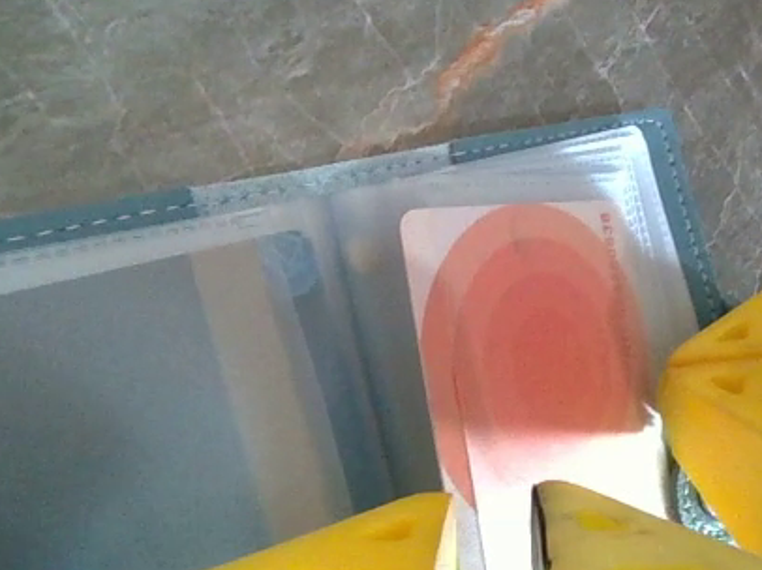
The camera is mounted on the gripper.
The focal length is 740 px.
> Straight-line distance, gripper fingertips to the pale red-printed card located at <533, 353>, in cm? No need to be exact. Spell it out.
Four centimetres
